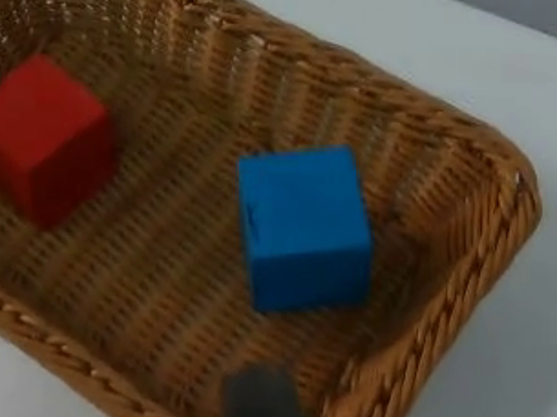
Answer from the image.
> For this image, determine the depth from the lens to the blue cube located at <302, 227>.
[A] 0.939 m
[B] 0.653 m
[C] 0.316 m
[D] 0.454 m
D
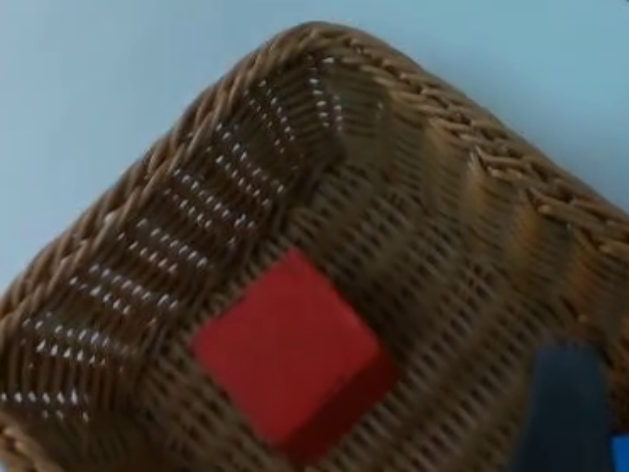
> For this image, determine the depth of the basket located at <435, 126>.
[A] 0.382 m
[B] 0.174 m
A
